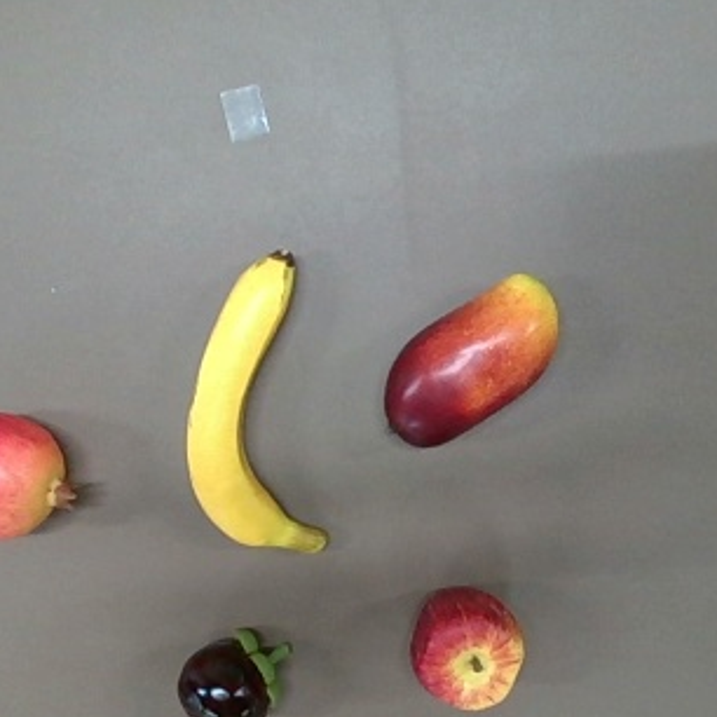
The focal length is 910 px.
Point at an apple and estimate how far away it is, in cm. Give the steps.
Pixel: (467, 647)
Edges: (449, 703), (486, 592)
Size in the image = sqrt((486 - 449)**2 + (703 - 592)**2) = 117 px
Physical size ~ 7.1 cm
Depth = focal length * physical size / size in the image = 910 * 7.1 / 117 = 55.2 cm
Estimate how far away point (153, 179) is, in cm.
55.7
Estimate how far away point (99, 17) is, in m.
0.541
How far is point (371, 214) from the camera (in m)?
0.556
